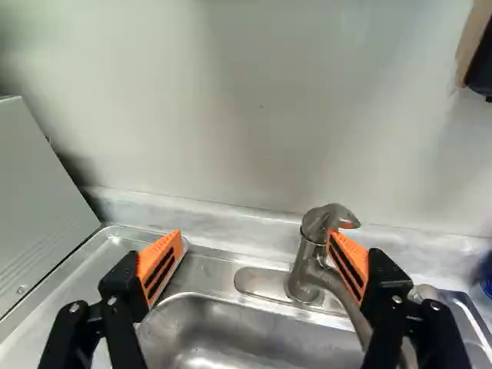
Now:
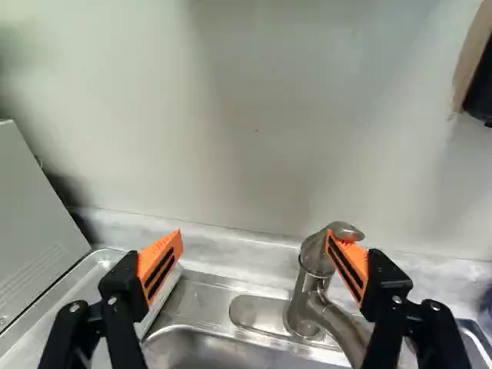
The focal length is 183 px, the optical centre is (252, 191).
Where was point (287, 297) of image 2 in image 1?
[288, 269]
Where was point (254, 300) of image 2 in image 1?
[257, 272]
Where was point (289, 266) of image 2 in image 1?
[290, 240]
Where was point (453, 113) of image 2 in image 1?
[456, 88]
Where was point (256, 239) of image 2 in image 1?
[259, 215]
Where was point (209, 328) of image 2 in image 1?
[216, 295]
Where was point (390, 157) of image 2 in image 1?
[392, 132]
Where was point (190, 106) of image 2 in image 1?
[196, 81]
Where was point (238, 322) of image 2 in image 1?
[243, 290]
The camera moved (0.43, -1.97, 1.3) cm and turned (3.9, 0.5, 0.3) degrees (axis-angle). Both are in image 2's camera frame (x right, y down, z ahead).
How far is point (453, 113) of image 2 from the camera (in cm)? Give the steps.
Same point in image 1: (456, 88)
Lens distortion: too large to triangulate
Depth ≈ 21.3 cm
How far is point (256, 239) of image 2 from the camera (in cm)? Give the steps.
Same point in image 1: (259, 215)
Lens distortion: small
Without the rotation = (259, 215) rotated by (-3.9, -0.5, -0.3) degrees = (258, 228)
Disparity in y = 228 - 239 = -11 px
Pixels from centre = 228 - 191 = 37 px
Depth = (focal length · move down - pixels from centre · move ahead) / disparity = (183 · (-1.97) - 37 · 1.3) / (-11) = (-360.51 - 48.1) / (-11) = -408.61 / (-11) = 37.1 cm
